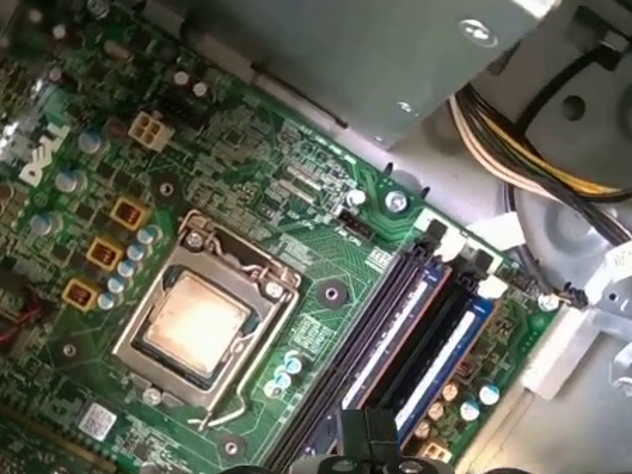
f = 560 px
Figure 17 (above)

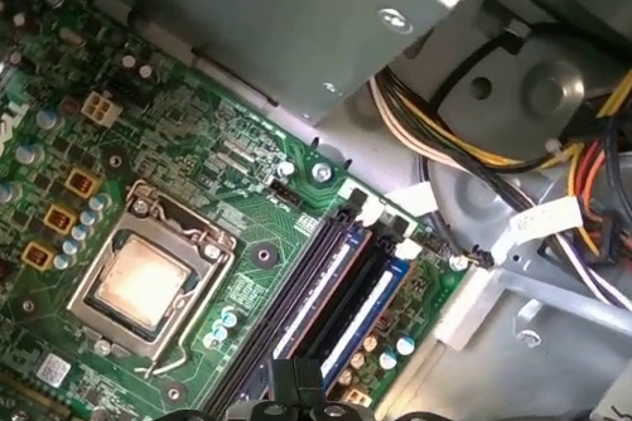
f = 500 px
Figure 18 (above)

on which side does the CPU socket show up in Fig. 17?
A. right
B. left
B
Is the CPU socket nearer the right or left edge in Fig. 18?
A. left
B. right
A
